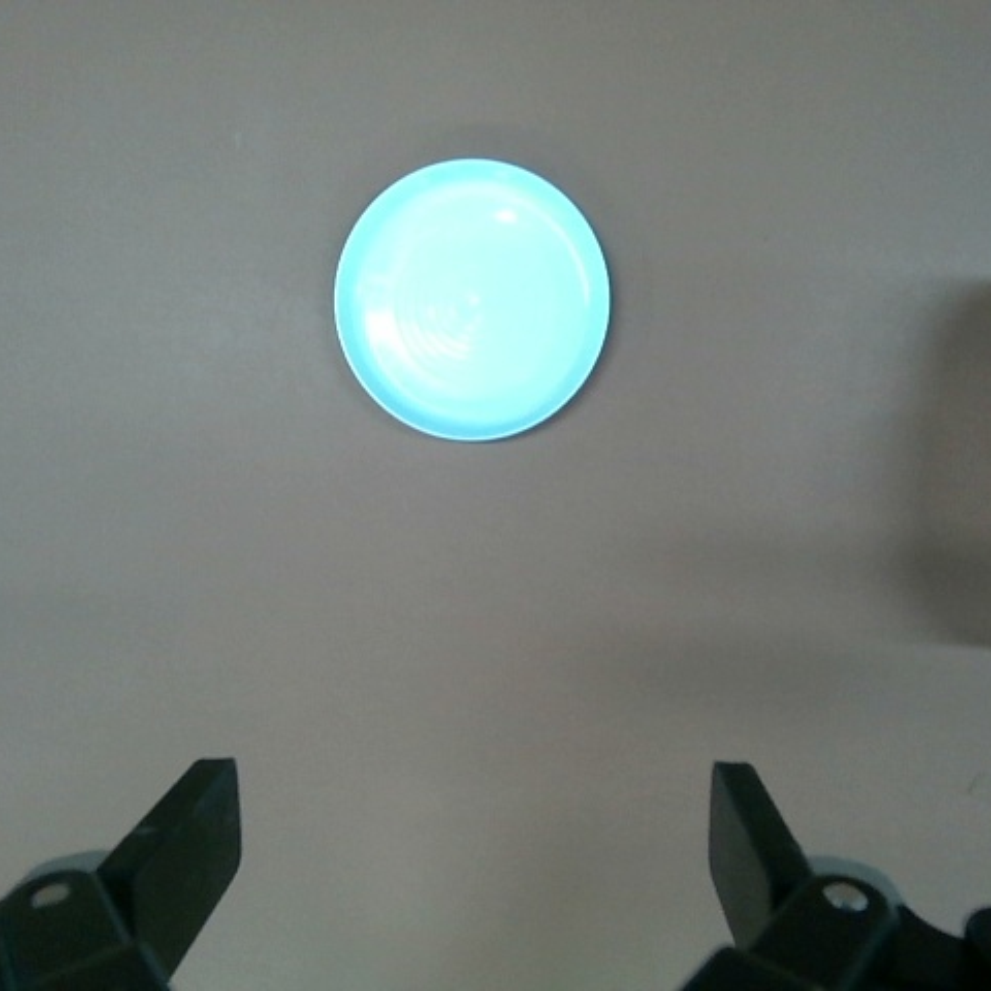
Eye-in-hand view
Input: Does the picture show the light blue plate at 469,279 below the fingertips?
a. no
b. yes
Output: a
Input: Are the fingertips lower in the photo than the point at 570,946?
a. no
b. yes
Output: a
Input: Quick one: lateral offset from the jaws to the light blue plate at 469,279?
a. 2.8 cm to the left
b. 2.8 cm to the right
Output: a
